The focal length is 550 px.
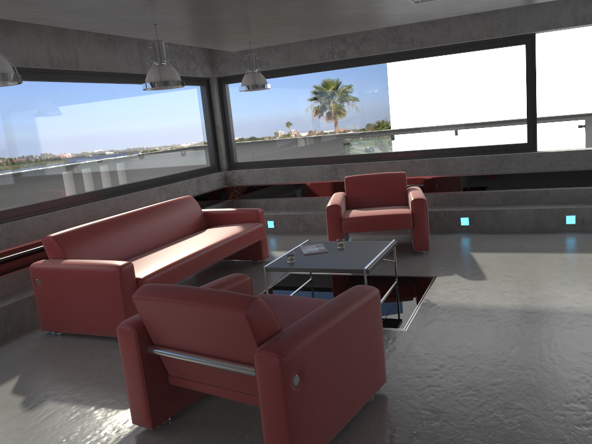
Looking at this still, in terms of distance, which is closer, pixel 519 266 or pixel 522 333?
pixel 522 333

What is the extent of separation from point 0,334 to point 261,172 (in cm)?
470

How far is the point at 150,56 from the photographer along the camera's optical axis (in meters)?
7.36

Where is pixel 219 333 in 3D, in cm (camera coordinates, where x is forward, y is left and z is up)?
(271, 37, -55)

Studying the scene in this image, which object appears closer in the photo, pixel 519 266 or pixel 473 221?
pixel 519 266

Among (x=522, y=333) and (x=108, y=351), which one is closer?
(x=522, y=333)

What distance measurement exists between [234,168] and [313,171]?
1455 millimetres

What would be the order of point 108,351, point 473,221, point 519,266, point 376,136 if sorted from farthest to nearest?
point 376,136, point 473,221, point 519,266, point 108,351

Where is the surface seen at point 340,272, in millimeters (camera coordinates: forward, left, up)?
(4607, -372, -422)

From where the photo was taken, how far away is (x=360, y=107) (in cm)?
809

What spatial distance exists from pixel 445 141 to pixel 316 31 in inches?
100

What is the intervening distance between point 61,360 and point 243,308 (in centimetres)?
252

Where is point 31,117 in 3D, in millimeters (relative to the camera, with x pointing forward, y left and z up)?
(5815, 2772, 1098)

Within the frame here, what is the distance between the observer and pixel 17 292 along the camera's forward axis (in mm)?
5365

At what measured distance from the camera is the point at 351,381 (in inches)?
117

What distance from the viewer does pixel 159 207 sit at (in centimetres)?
628

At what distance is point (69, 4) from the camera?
3982 millimetres

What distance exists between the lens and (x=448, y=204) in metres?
7.68

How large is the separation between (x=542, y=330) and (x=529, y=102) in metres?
4.09

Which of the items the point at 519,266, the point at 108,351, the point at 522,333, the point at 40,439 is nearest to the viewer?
the point at 40,439

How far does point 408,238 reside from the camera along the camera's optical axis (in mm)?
7255

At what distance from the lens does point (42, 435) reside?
326 centimetres

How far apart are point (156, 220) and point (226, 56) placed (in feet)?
11.7
